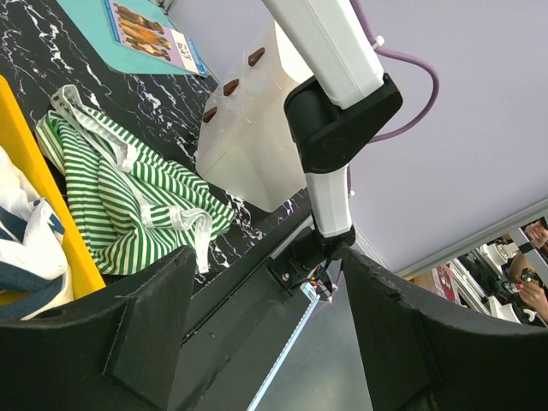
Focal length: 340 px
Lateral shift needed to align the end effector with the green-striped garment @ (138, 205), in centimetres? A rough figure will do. 17 cm to the left.
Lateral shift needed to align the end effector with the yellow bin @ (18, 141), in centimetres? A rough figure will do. 29 cm to the left.
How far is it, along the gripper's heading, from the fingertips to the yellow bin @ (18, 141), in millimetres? 213 mm.
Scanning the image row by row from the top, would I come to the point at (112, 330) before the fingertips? No.
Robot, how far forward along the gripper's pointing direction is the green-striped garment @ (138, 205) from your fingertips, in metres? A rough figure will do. 0.19 m.
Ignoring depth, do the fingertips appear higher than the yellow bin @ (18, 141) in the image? No.
